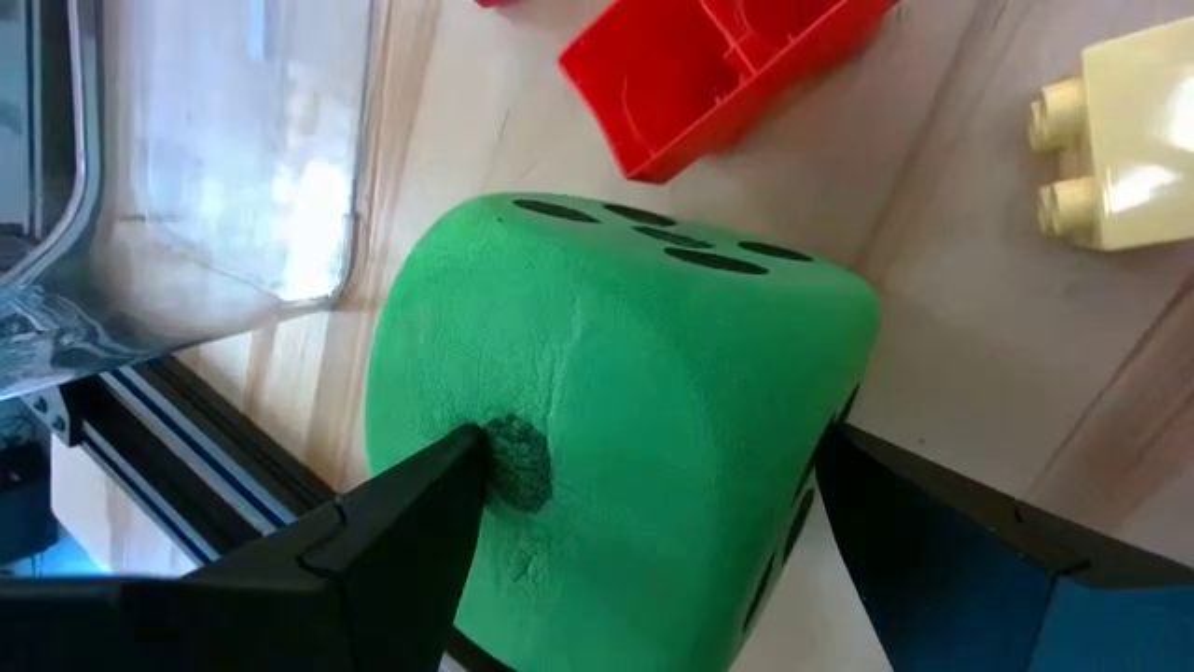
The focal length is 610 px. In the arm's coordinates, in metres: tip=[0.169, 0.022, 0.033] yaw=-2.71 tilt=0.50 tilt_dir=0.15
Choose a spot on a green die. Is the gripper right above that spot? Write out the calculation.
Green die: pixel (635, 374)
Where the gripper would land: (657, 447)
Offset right in the image ≈ 0.006 m (measured parallel to the ground, though from here the point appears left of the landing spot)
Offset up in the image ≈ 0.020 m
Image right, in the arm's axes = (cos(yaw), sin(yaw)) = (cos(-2.71), sin(-2.71)) = (-0.908, -0.418)
Image up, in the arm's axes = (-sin(yaw), cos(yaw)) = (0.418, -0.908)
Move = offset right × image right + offset up × image up = 0.006 × (-0.908, -0.418) + 0.020 × (0.418, -0.908) = (0.003, -0.021) m
Goal = tip + move = (0.169, 0.022) + (0.003, -0.021) = (0.172, 0.001) m
Distance to move = √(0.003² + (-0.021)²) = 0.021 m
Lined up (within 0.02 m)? 0.021 ≥ 0.02, so no
